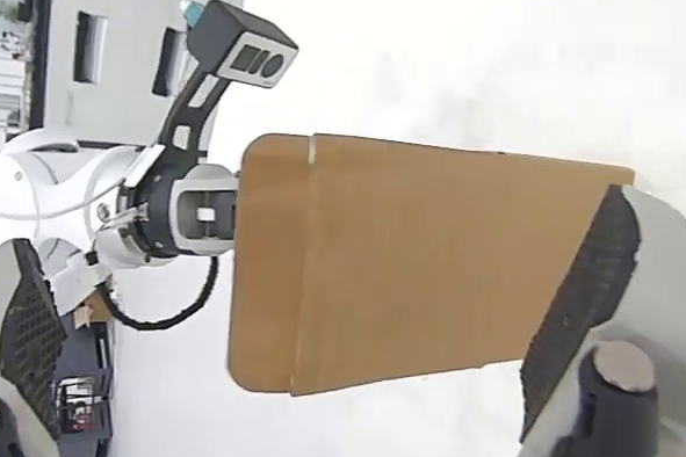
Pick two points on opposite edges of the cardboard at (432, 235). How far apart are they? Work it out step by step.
True size ≈ 7.5 cm
Edge pixels: (423, 374), (438, 148)
Size in the image = √((438 - 423)² + (374 - 148)²) = 226 px
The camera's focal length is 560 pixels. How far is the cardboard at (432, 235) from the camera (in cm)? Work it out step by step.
Depth = focal length · true size / size in the image = 560 · 7.5 / 226 = 18.6 cm
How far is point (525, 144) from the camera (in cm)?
29.1
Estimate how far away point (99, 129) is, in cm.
94.8
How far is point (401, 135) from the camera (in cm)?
38.8
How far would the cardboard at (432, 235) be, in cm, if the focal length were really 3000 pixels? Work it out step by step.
Depth = focal length · true size / size in the image = 3000 · 7.5 / 226 = 99.6 cm
